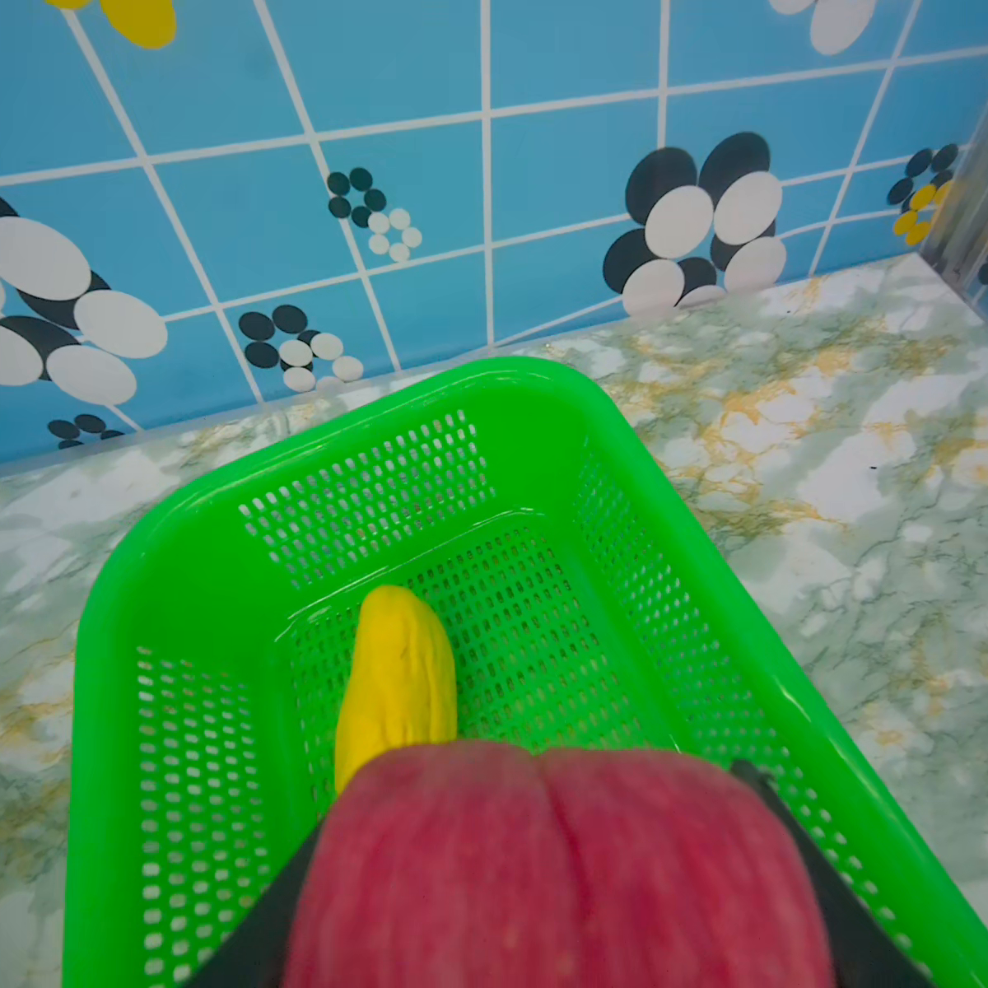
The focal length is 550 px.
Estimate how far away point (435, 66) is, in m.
0.32
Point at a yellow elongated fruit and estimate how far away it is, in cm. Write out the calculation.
Position in the image: (399, 705)
Opposite edges: (347, 688), (455, 688)
Apparent size = 455 - 347 = 108 px
Actual size: about 5.2 cm
Distance = focal length * actual size / apparent size = 550 * 5.2 / 108 = 26.5 cm
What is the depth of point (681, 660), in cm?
26.5
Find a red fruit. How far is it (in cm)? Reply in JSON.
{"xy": [701, 911], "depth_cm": 6.0}
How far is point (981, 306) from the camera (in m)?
0.49
